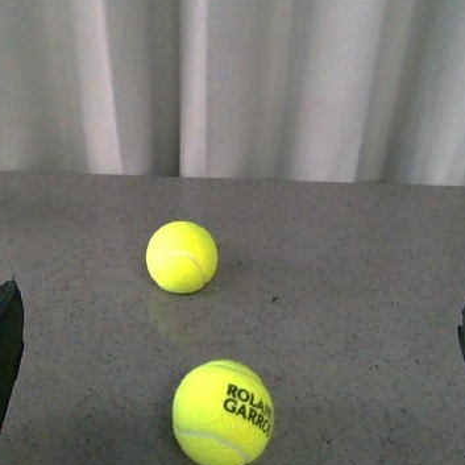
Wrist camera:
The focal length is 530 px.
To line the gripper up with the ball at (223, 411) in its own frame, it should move 1.2 centimetres to the right and 22.1 centimetres down.
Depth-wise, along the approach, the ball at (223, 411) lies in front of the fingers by 13.7 centimetres.
